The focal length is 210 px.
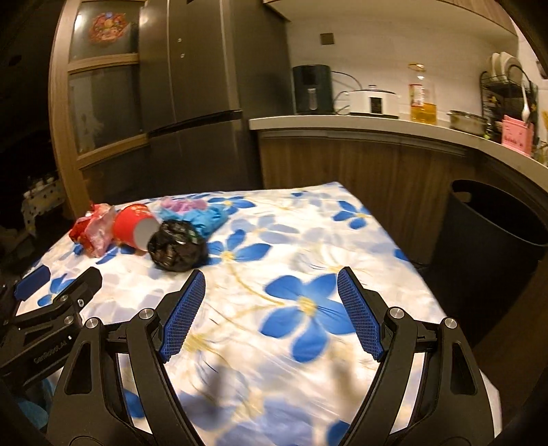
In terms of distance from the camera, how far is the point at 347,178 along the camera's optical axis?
80.9 cm

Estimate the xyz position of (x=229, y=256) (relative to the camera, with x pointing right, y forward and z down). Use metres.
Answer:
(-0.052, 0.253, 0.047)

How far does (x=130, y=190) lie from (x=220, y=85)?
0.913 m

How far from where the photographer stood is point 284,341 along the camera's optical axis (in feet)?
0.499

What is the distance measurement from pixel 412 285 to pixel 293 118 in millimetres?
766

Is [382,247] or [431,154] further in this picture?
[431,154]

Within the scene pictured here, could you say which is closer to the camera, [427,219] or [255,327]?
[255,327]

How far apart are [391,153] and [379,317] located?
78.9cm

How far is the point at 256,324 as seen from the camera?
0.550 feet

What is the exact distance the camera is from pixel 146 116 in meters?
1.004

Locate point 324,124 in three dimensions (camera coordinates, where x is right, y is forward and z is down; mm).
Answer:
(206, 736, -367)

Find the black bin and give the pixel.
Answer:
[493,233]

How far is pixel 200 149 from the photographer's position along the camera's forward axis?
0.916 metres

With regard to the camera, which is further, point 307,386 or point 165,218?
point 165,218

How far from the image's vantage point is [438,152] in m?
0.572

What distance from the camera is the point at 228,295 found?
0.198 meters

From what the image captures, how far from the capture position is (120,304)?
0.181 m

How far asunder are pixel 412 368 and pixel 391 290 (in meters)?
0.095
